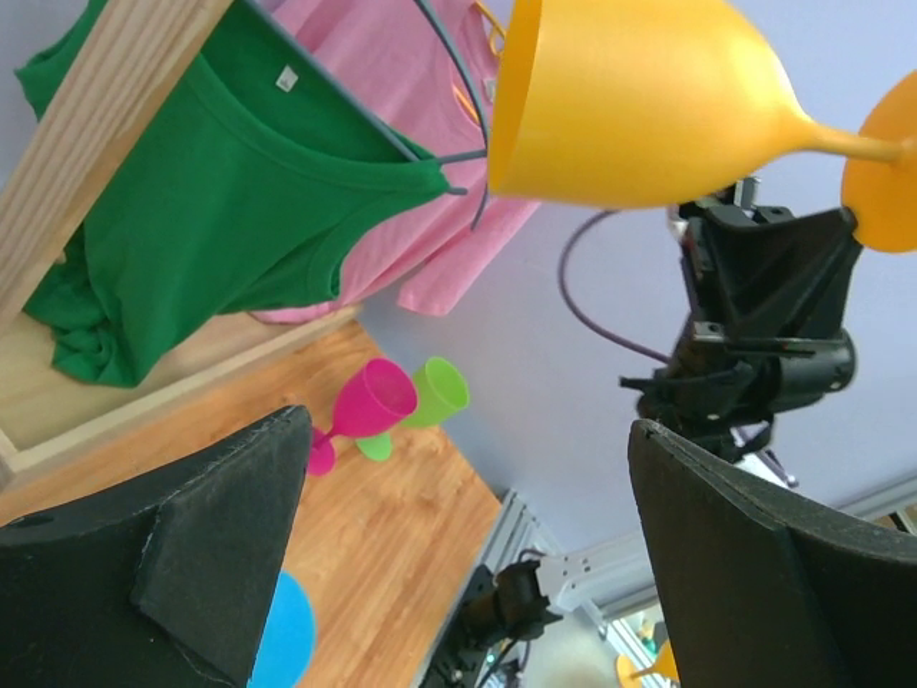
[request] Estimate how much forward motion is left before the fingertips draw even with the rack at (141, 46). Give it in cm.
[reply] 23.5
[request] Relative to where the hand is now, is the rack left or right?
[reply] left
